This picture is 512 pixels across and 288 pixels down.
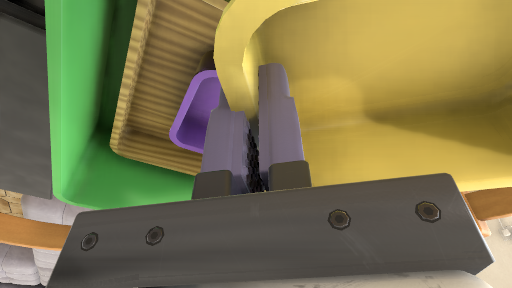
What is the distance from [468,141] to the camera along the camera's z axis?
0.495ft

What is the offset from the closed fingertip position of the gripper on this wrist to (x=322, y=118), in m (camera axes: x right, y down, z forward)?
(0.039, 0.004, 0.046)

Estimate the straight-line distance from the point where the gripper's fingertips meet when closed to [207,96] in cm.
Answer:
25.7

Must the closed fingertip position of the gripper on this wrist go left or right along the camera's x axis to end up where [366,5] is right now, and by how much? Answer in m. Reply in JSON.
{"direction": "right", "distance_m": 0.045}

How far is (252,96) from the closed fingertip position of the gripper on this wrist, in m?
0.034

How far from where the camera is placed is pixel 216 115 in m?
0.101

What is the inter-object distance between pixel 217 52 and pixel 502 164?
148 millimetres

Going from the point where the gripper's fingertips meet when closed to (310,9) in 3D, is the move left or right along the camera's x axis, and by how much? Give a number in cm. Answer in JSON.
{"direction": "right", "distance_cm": 2.1}

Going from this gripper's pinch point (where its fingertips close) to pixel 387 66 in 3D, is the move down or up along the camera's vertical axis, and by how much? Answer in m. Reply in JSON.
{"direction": "up", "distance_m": 0.020}

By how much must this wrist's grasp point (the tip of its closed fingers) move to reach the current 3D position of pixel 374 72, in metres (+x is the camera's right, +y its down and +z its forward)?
(0.060, -0.017, 0.019)

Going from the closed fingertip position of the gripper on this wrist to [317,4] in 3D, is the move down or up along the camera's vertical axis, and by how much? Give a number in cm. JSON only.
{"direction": "up", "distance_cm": 4.0}

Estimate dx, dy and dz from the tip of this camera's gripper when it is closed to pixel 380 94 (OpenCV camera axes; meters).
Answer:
(0.068, -0.008, 0.031)

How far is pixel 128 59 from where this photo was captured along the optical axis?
282 mm

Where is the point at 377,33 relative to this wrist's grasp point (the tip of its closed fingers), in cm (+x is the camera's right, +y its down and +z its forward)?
(5.4, -3.1, 0.2)

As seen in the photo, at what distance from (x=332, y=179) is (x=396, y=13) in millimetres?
84

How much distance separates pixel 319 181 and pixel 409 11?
0.090 m

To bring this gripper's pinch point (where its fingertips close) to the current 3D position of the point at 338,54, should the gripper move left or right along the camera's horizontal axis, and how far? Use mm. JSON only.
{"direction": "right", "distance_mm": 39}

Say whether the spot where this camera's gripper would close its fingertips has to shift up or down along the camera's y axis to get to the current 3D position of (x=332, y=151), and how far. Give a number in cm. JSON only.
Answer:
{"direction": "down", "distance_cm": 2.4}

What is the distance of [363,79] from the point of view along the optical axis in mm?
153

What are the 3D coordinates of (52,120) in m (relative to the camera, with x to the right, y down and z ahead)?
(-0.172, -0.020, 0.241)
